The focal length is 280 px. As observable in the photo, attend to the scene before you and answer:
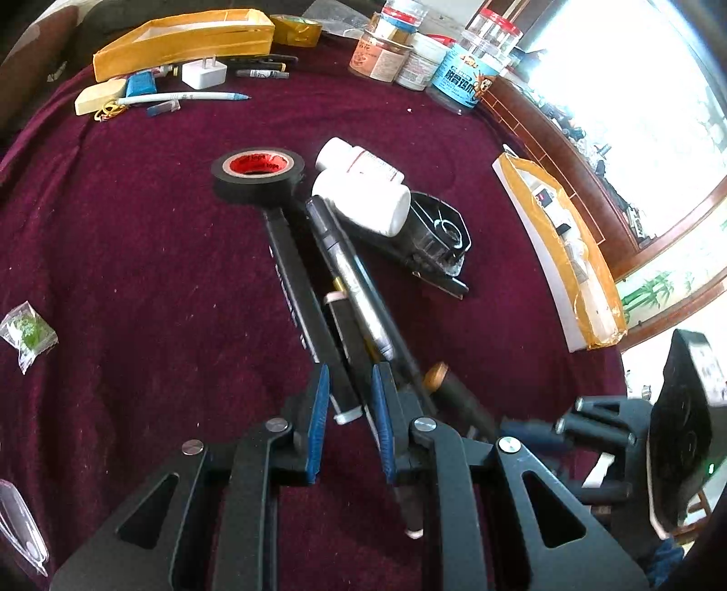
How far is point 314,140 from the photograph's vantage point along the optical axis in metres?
0.220

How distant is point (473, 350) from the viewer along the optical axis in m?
0.184

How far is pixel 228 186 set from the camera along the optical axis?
5.54 inches

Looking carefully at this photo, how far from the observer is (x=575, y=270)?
0.273m

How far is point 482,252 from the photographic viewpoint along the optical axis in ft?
0.782

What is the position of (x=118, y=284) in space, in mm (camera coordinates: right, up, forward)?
(-127, 8, 115)

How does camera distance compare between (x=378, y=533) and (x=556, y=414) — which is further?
(x=556, y=414)

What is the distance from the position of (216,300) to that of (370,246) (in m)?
0.102

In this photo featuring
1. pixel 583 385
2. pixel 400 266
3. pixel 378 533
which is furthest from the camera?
pixel 583 385

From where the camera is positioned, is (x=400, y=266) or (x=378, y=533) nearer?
(x=378, y=533)

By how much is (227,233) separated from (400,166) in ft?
0.587

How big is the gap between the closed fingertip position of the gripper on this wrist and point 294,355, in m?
0.030

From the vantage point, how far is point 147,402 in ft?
0.329

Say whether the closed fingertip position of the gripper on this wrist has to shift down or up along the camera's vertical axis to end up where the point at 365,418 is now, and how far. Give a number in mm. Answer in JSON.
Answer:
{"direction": "down", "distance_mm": 27}

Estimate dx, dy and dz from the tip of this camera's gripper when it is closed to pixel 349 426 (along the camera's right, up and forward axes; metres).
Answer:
(0.000, -0.030, 0.002)

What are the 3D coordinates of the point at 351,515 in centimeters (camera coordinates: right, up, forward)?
(0.1, -11.0, 11.1)

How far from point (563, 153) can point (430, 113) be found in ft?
2.659

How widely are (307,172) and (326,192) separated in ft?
0.163

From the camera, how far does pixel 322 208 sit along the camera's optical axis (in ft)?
0.517

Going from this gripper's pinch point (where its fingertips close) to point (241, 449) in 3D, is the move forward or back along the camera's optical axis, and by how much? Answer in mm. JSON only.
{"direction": "back", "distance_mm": 65}

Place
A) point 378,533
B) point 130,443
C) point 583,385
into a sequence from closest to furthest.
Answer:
point 130,443 → point 378,533 → point 583,385

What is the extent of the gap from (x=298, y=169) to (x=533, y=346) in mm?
242

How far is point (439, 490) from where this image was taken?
52 millimetres

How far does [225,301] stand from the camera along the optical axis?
5.41 inches

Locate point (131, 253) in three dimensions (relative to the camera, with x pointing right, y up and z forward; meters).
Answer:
(-0.127, 0.026, 0.125)

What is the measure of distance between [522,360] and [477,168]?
0.259 meters

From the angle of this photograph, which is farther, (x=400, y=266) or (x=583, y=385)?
(x=583, y=385)
